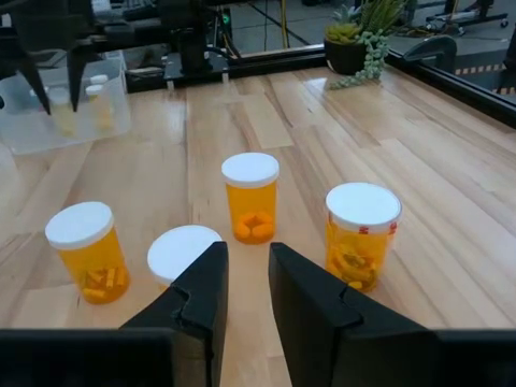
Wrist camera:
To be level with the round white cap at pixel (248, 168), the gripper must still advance 16.6 cm.
